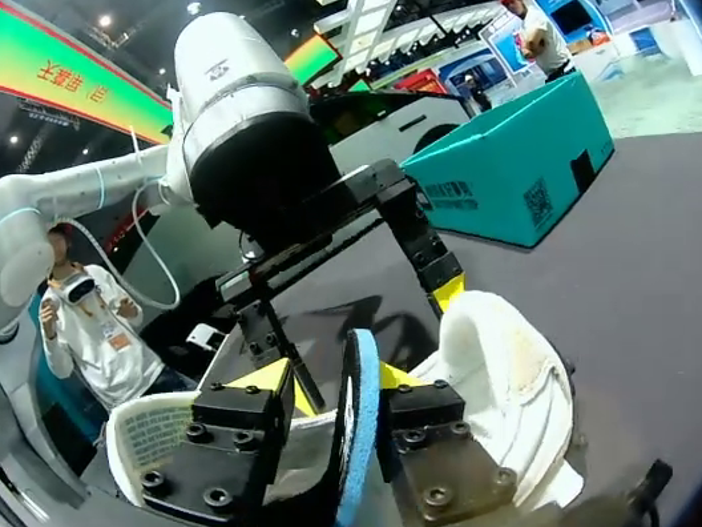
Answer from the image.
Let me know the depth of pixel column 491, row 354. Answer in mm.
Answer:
77
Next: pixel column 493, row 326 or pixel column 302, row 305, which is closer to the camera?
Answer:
pixel column 493, row 326
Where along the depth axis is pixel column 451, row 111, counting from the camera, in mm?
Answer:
2486
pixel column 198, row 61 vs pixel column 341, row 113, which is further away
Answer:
pixel column 341, row 113
